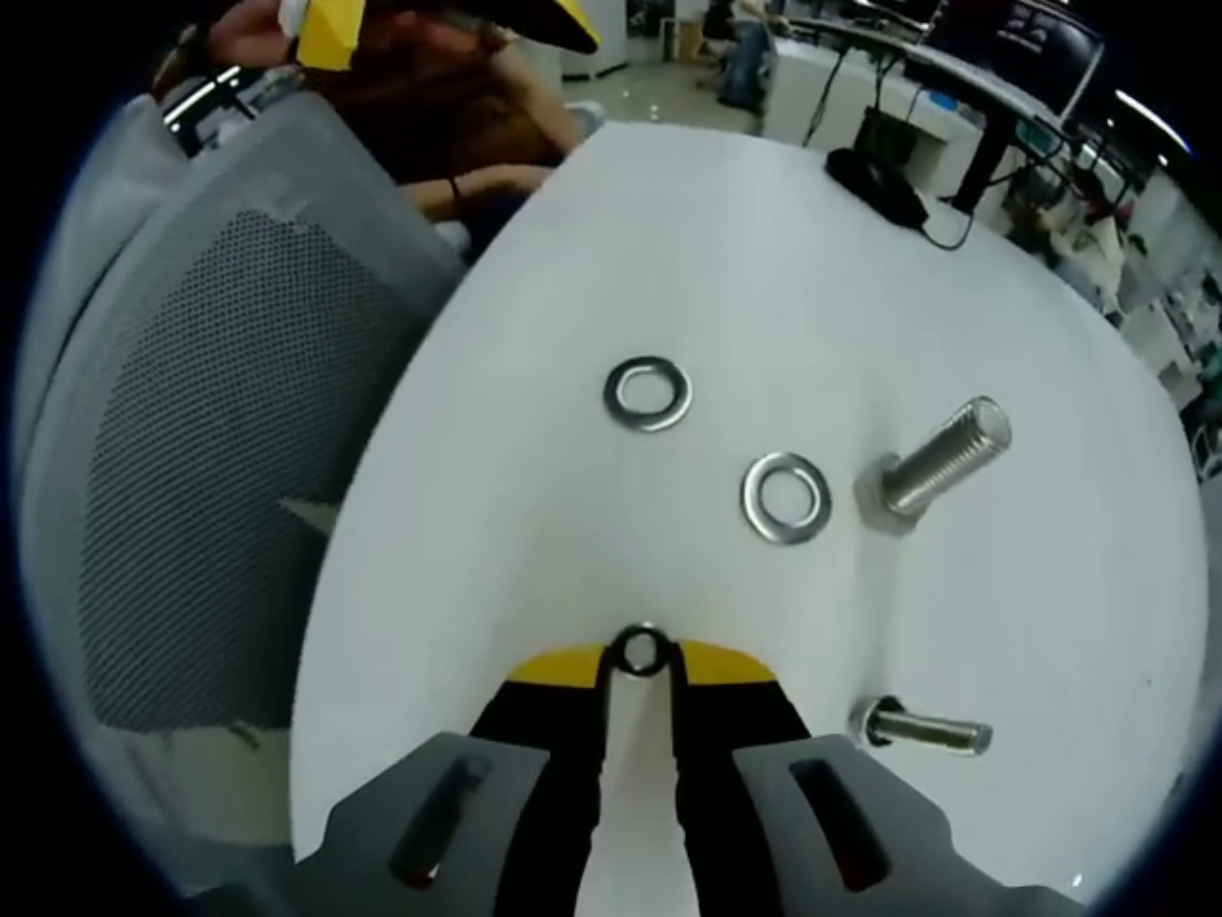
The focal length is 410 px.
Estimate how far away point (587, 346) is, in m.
0.177
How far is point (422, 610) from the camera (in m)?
0.130
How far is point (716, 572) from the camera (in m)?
0.134
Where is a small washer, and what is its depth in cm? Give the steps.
Position in the image: (652, 421)
Opposite edges: (604, 393), (692, 393)
Apparent size = 692 − 604 = 88 px
Physical size ≈ 3.6 cm
Depth = focal length × physical size ÷ apparent size = 410 × 3.6 ÷ 88 = 16.8 cm
